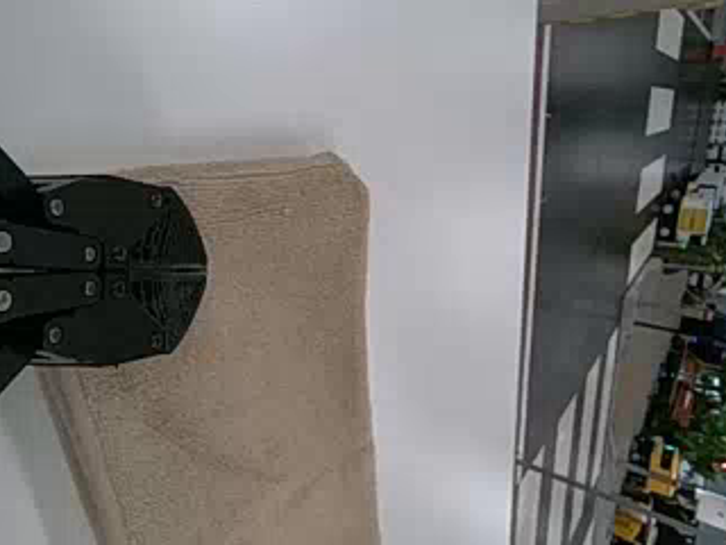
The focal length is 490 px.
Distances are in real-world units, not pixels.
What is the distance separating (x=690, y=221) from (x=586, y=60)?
535.6 cm

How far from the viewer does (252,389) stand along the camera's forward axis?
10.43 inches

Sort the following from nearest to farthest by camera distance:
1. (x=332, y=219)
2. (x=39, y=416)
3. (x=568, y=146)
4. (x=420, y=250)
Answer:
(x=39, y=416) < (x=332, y=219) < (x=420, y=250) < (x=568, y=146)

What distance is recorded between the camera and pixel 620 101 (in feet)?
14.624

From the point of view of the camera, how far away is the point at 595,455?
594.1 cm

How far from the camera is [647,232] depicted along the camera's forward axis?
6.797 metres

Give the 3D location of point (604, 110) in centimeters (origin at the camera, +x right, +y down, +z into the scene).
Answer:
(203.9, -137.0, 408.4)

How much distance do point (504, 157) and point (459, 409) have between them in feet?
0.869

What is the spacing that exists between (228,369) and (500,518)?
58.9 cm

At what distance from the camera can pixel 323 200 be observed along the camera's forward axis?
0.275 meters

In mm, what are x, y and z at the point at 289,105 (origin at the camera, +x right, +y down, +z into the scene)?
(-40, -90, 265)

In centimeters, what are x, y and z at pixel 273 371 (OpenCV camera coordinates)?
(-5.0, 5.5, 27.5)

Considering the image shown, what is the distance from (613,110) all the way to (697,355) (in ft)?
25.513

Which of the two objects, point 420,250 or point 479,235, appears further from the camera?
point 479,235

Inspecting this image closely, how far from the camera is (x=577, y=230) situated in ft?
13.064

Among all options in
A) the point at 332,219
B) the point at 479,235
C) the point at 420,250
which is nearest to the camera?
the point at 332,219

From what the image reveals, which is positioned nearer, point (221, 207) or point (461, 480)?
point (221, 207)

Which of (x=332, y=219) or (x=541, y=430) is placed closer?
(x=332, y=219)

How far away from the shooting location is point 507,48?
0.467m

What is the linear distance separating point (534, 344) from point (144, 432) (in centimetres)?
361.5

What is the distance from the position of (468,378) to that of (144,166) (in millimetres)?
403

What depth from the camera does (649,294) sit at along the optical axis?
692.4 centimetres

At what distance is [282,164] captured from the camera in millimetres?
255
